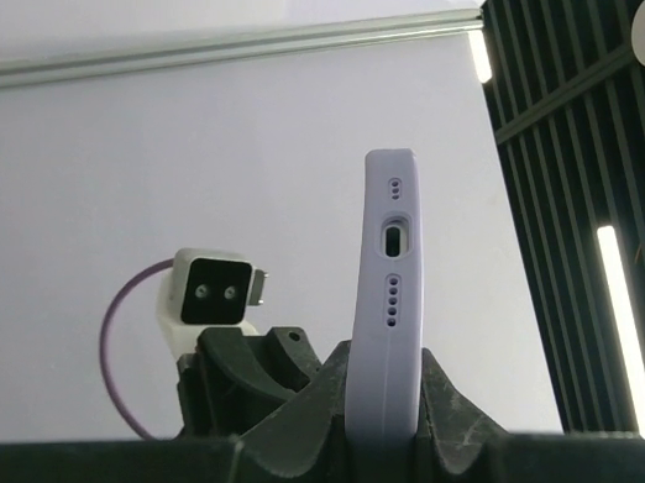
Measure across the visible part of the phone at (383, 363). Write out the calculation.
Real span: about 1.3 cm
Endpoints: (349, 362), (420, 365)
Apparent span = sqrt((420 - 349)^2 + (365 - 362)^2) = 71 px
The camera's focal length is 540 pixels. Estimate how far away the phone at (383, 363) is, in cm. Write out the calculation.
Depth = focal length * real span / apparent span = 540 * 1.3 / 71 = 9.9 cm
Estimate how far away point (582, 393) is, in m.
3.02
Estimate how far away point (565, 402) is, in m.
3.23
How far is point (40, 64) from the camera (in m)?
0.76
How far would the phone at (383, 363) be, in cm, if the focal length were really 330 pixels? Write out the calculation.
Depth = focal length * real span / apparent span = 330 * 1.3 / 71 = 6.0 cm
